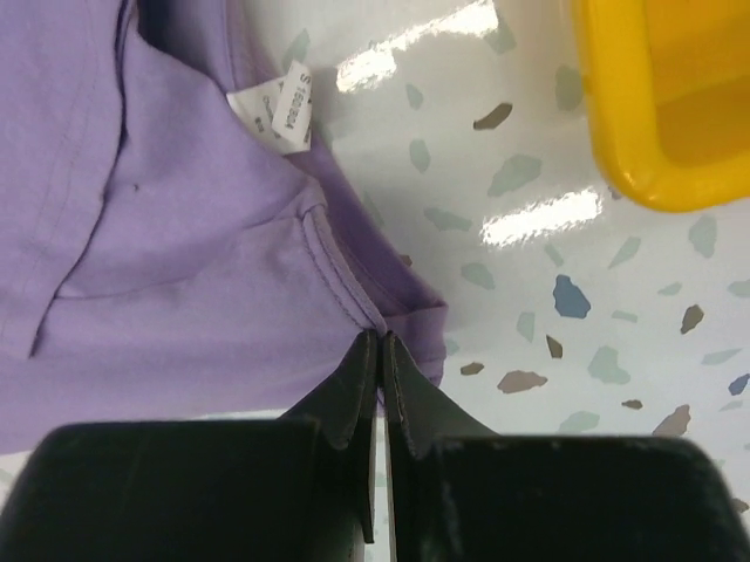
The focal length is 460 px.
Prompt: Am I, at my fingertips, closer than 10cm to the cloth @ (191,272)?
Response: Yes.

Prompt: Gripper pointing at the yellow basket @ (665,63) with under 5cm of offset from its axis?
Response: No.

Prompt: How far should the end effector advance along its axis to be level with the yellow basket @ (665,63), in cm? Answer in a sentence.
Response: Along the gripper's pointing direction, the yellow basket @ (665,63) lies ahead of the fingertips by 6.7cm.

